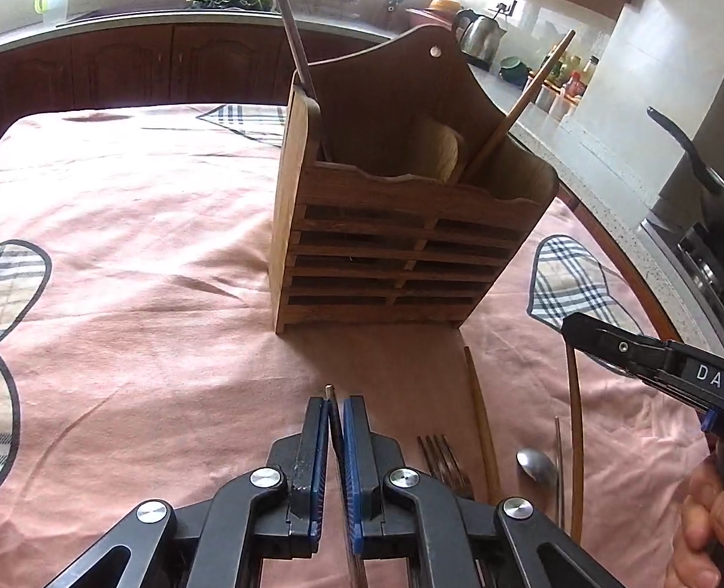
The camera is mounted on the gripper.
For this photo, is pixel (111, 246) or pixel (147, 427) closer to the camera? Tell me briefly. Looks like pixel (147, 427).
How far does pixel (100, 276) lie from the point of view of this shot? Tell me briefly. Depth: 201 millimetres.
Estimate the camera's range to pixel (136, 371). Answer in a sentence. It's 171 millimetres away.
